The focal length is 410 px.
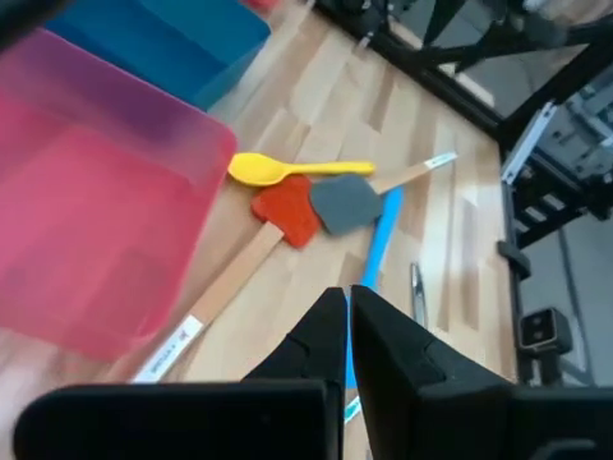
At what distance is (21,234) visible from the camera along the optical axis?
27.9cm

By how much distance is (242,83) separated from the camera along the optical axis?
0.48 metres

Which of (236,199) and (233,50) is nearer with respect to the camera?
(236,199)

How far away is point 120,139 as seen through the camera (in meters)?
0.35

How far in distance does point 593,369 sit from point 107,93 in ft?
8.39

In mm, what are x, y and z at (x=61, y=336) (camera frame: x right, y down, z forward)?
(-138, 60, 234)

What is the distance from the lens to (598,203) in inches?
31.60

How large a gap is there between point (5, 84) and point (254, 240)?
0.23 m

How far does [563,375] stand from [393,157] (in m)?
0.32

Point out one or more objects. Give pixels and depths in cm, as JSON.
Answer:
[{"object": "pink tray", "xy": [55, 219], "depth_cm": 29.6}]

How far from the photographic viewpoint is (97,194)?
321mm

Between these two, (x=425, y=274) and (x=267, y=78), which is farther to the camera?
(x=267, y=78)

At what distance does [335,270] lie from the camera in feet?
1.31

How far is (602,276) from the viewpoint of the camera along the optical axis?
2.72m

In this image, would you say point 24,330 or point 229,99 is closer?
point 24,330

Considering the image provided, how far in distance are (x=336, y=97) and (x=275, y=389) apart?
56.9 cm

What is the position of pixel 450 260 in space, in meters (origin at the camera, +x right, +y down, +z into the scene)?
(0.174, 0.036, 0.497)

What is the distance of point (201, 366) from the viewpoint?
11.39 inches
